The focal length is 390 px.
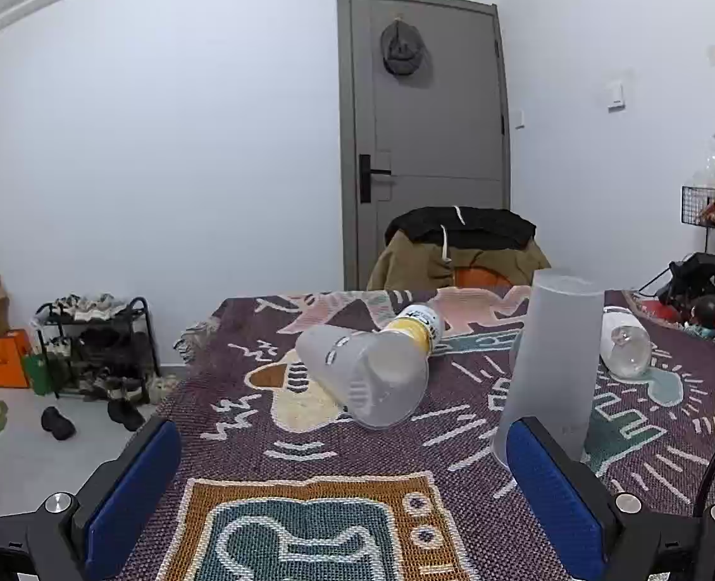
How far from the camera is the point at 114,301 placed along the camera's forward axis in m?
1.659

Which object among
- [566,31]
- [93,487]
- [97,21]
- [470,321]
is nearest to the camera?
[93,487]

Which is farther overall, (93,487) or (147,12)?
(147,12)

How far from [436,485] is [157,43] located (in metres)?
2.145

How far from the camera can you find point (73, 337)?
5.266 feet

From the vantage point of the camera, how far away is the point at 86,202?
1.633 meters

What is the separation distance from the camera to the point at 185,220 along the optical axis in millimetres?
1748

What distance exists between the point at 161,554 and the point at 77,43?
7.852ft

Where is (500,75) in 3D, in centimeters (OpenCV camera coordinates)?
(77.7, -116.1, 177.4)

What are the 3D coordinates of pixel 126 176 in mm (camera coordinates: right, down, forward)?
(-1146, -580, 1642)

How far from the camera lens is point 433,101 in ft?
5.811

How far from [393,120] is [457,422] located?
1.719 metres

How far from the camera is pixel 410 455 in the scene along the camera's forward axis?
0.966ft

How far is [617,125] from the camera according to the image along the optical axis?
1057 millimetres

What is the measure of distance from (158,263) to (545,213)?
1880 millimetres

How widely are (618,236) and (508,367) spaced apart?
1.058 meters

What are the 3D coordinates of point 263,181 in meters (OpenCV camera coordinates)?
(-0.441, -0.517, 1.762)

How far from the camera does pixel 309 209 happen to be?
182.6 cm

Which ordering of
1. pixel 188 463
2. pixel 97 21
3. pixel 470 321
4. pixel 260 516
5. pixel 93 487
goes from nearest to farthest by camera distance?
pixel 93 487 < pixel 260 516 < pixel 188 463 < pixel 470 321 < pixel 97 21

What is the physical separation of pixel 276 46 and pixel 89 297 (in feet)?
5.128

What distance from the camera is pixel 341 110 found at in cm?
172.4

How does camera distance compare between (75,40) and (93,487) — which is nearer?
(93,487)
